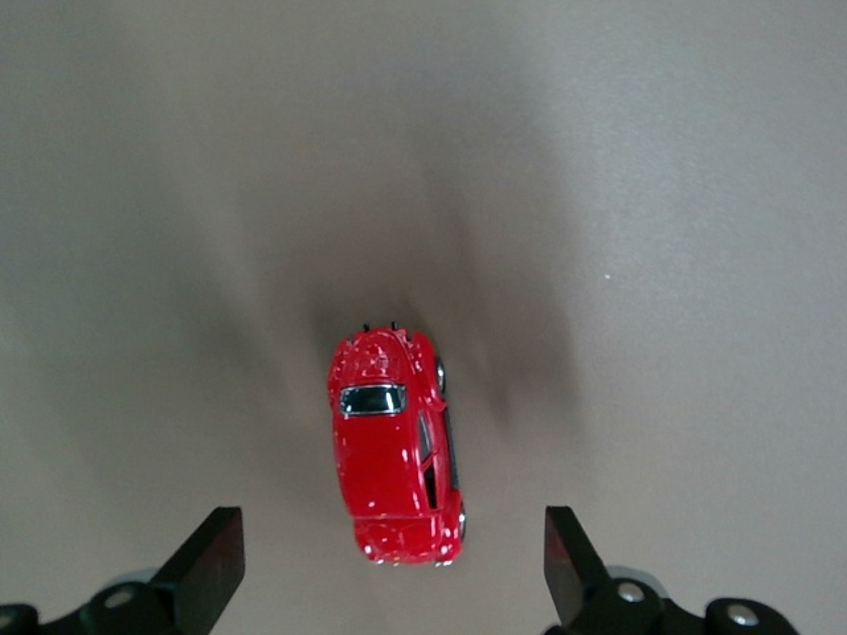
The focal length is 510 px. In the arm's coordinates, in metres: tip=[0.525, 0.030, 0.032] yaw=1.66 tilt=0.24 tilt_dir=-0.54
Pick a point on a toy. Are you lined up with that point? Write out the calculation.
Toy: at (395, 462)
Spot straight below the gripper: (401, 498)
Error right in the image ≈ -0.002 m
Error up in the image ≈ 0.013 m
Image right, in the arm's axes = (cos(yaw), sin(yaw)) = (cos(1.66), sin(1.66)) = (-0.089, 0.996)
Image up, in the arm's axes = (-sin(yaw), cos(yaw)) = (-0.996, -0.089)
Move = error right × image right + error up × image up = -0.002 × (-0.089, 0.996) + 0.013 × (-0.996, -0.089) = (-0.013, -0.003) m
Goal = tip + move = (0.525, 0.030) + (-0.013, -0.003) = (0.512, 0.027) m
Length of the move = √((-0.013)² + (-0.003)²) = 0.013 m
Lined up (within 0.02 m)? 0.013 < 0.02, so yes
